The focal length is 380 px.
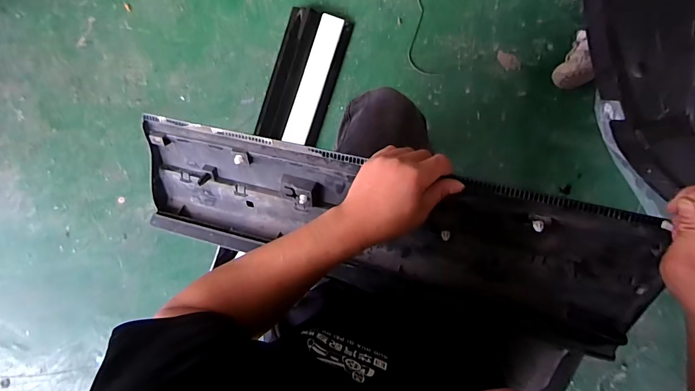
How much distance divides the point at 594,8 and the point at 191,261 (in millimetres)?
1312

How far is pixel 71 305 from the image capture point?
119.6cm

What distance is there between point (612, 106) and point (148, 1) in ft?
4.92

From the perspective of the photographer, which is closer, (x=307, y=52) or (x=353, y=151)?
(x=353, y=151)

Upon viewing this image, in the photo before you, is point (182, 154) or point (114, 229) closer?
point (182, 154)

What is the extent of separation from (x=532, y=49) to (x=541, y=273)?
0.93 m

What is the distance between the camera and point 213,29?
1258 mm

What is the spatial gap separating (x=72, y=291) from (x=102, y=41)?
0.83 meters

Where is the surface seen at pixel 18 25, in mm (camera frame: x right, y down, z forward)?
(-1154, -597, 1327)

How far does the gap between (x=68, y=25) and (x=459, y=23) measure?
1.32m

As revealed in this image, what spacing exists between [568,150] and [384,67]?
2.004 feet

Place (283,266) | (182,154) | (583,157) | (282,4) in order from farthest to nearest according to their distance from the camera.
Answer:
(282,4)
(583,157)
(182,154)
(283,266)

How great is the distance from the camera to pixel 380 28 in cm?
120.2

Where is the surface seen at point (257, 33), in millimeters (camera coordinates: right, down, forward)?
(-296, -532, 1243)

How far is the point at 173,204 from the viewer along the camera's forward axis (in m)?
0.65

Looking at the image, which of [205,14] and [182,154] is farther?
[205,14]

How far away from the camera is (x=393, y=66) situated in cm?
119.1

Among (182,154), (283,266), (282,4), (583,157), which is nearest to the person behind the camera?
(283,266)

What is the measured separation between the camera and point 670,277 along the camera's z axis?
371 millimetres

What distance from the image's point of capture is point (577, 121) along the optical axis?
3.707ft

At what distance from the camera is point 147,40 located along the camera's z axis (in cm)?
126.7

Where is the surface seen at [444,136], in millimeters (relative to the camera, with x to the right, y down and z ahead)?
(297, -183, 1166)

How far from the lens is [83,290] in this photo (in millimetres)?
1202
